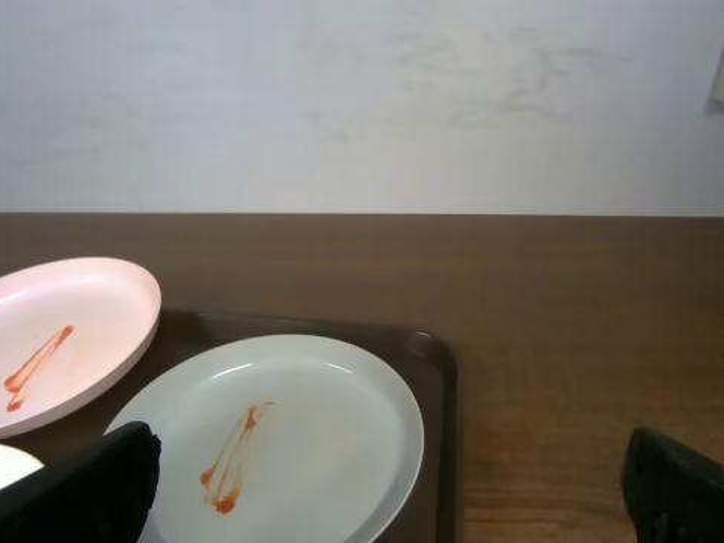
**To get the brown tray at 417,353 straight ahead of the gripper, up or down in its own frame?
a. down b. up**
a

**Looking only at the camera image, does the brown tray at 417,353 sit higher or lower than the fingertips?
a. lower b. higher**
b

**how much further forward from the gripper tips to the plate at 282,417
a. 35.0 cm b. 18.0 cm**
b

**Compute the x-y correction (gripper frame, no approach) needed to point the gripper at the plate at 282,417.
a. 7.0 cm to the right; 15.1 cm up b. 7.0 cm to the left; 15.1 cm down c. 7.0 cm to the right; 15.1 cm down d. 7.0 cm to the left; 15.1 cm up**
b

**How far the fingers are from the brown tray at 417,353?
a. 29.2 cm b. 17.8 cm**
a

